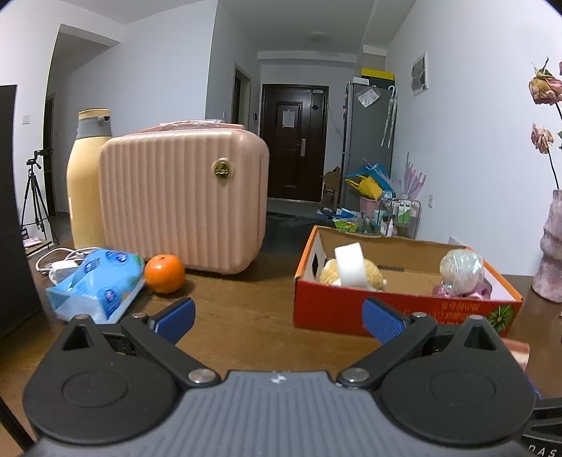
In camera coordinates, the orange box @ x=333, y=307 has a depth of 29 centimeters.
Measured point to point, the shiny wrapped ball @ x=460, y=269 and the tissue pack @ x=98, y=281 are 46 centimeters apart.
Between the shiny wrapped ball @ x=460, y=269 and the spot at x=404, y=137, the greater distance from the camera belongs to the spot at x=404, y=137.
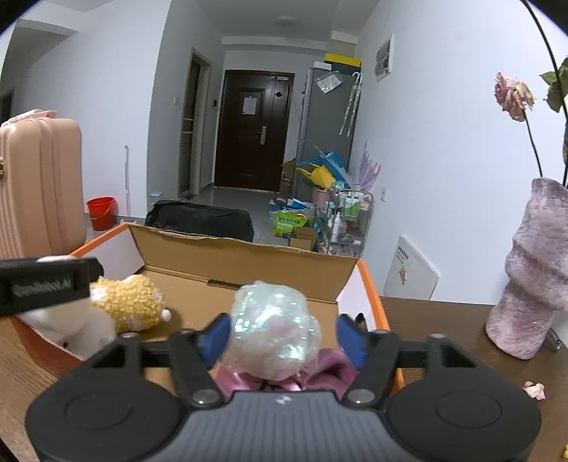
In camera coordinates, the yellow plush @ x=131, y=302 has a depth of 22 centimeters.
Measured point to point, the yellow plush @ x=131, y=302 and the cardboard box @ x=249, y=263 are 15 centimeters apart.
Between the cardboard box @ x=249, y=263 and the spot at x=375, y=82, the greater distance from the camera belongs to the spot at x=375, y=82.
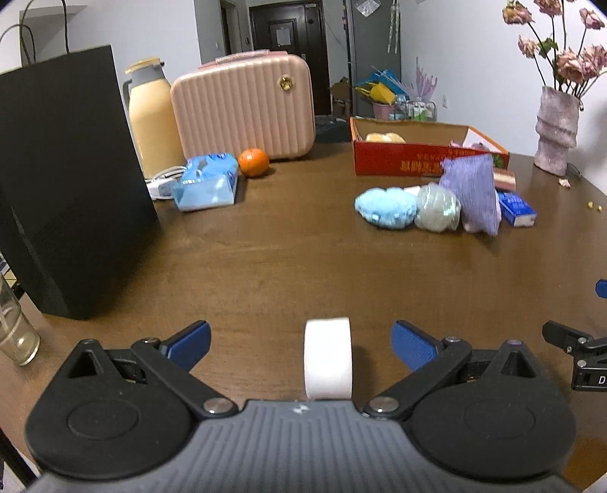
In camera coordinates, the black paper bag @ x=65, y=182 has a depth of 24 centimeters.
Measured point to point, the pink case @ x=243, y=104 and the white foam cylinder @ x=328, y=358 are 53 centimeters apart.
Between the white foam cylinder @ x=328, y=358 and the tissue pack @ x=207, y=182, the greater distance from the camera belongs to the tissue pack.
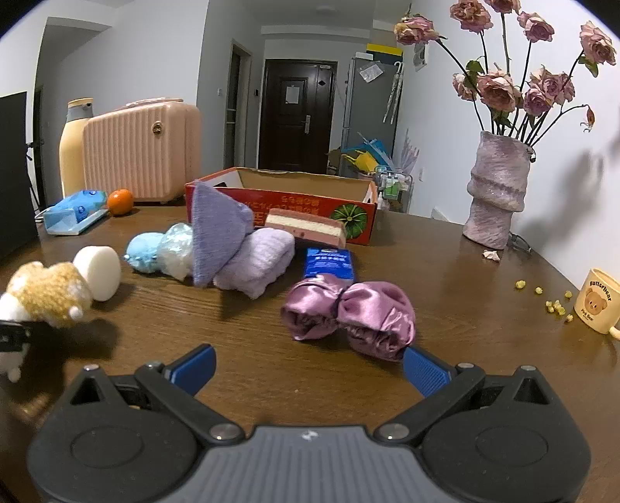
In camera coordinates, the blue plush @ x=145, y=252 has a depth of 31 centimeters.
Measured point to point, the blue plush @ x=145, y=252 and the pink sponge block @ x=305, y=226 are 20 centimeters apart.
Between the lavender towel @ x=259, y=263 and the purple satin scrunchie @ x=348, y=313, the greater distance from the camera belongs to the lavender towel.
